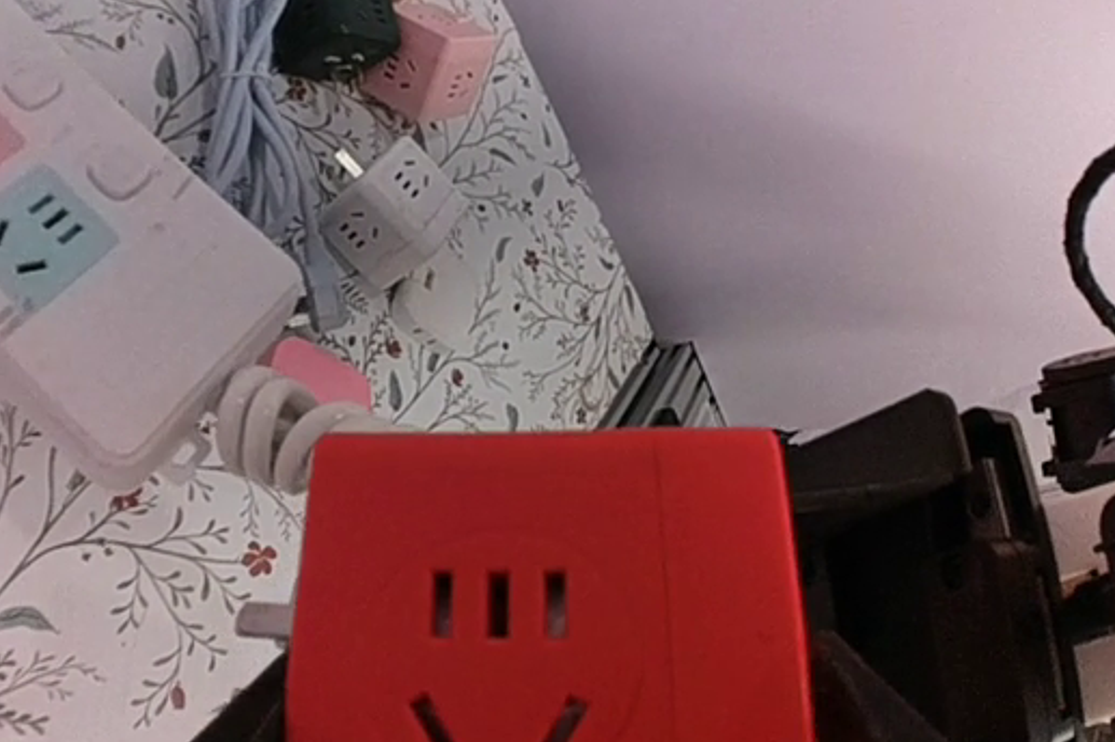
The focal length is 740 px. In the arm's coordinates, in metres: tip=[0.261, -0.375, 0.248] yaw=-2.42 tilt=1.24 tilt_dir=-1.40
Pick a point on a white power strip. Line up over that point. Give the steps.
White power strip: pixel (106, 285)
Where the gripper would land: (25, 603)
Offset right in the picture ≈ -0.037 m (measured parallel to the ground, though from here the point appears right of the landing spot)
Offset up in the picture ≈ 0.079 m
Picture right, in the arm's axes = (cos(yaw), sin(yaw)) = (cos(-2.42), sin(-2.42)) = (-0.751, -0.661)
Picture up, in the arm's axes = (-sin(yaw), cos(yaw)) = (0.661, -0.751)
Move = offset right × picture right + offset up × picture up = -0.037 × (-0.751, -0.661) + 0.079 × (0.661, -0.751) = (0.080, -0.035) m
Goal = tip + move = (0.261, -0.375) + (0.080, -0.035) = (0.341, -0.410) m
Length of the move = √(0.080² + (-0.035)²) = 0.087 m
Lined up before the move (within 0.02 m)? 0.087 ≥ 0.02, so no
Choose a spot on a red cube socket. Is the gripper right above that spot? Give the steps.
Red cube socket: pixel (546, 630)
Where the gripper would land: (25, 603)
Offset right in the picture ≈ -0.022 m (measured parallel to the ground, though from here the point appears right of the landing spot)
Offset up in the picture ≈ 0.005 m (measured parallel to the ground, though from here the point appears below the landing spot)
Picture right, in the arm's axes = (cos(yaw), sin(yaw)) = (cos(-2.42), sin(-2.42)) = (-0.751, -0.661)
Picture up, in the arm's axes = (-sin(yaw), cos(yaw)) = (0.661, -0.751)
Move = offset right × picture right + offset up × picture up = -0.022 × (-0.751, -0.661) + 0.005 × (0.661, -0.751) = (0.020, 0.011) m
Goal = tip + move = (0.261, -0.375) + (0.020, 0.011) = (0.281, -0.364) m
Length of the move = √(0.020² + 0.011²) = 0.023 m
Lined up (within 0.02 m)? 0.023 ≥ 0.02, so no
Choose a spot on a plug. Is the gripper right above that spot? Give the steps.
Plug: pixel (397, 210)
Where the gripper would land: (25, 603)
Offset right in the picture ≈ 0.118 m
Offset up in the picture ≈ 0.219 m
Picture right, in the arm's axes = (cos(yaw), sin(yaw)) = (cos(-2.42), sin(-2.42)) = (-0.751, -0.661)
Picture up, in the arm's axes = (-sin(yaw), cos(yaw)) = (0.661, -0.751)
Move = offset right × picture right + offset up × picture up = 0.118 × (-0.751, -0.661) + 0.219 × (0.661, -0.751) = (0.056, -0.242) m
Goal = tip + move = (0.261, -0.375) + (0.056, -0.242) = (0.317, -0.617) m
Length of the move = √(0.056² + (-0.242)²) = 0.248 m
Lined up (within 0.02 m)? 0.248 ≥ 0.02, so no
